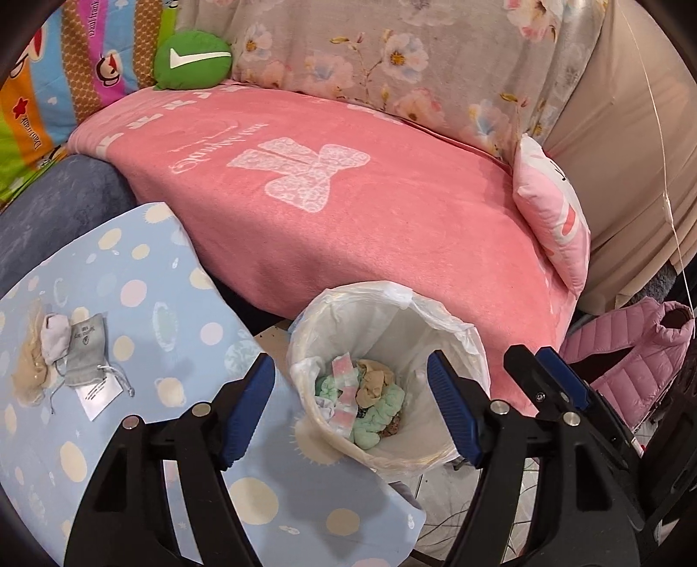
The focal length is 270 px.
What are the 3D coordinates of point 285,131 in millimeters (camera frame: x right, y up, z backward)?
(-156, 372, -568)

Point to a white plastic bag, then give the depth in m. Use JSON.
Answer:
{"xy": [440, 319], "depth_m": 0.358}

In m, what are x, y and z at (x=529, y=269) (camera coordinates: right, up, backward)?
(0.368, 0.028, -0.460)

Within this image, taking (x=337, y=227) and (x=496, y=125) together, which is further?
(x=496, y=125)

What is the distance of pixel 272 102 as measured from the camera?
2.302ft

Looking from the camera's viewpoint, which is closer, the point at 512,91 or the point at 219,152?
the point at 219,152

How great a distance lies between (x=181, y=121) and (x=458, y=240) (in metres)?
0.76

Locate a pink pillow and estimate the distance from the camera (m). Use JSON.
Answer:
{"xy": [553, 218], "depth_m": 0.485}

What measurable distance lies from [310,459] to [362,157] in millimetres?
565

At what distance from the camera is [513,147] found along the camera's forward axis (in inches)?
26.85

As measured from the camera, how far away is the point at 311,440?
24.5 cm

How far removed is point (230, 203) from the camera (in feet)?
1.28

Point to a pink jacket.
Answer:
(631, 348)

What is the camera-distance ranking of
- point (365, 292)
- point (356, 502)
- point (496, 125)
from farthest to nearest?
point (496, 125) > point (365, 292) > point (356, 502)

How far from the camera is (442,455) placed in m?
0.24

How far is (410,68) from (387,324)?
2.607 feet

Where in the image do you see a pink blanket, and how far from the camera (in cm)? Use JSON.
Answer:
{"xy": [348, 209], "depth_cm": 42.7}

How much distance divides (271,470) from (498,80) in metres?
1.04

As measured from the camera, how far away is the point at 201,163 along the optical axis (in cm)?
41.8

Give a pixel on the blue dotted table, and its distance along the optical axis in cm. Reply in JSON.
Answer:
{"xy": [130, 305], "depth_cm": 27.2}

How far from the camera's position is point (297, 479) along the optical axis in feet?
0.70

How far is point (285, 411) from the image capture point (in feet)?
0.85

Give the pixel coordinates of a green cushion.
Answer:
(194, 59)
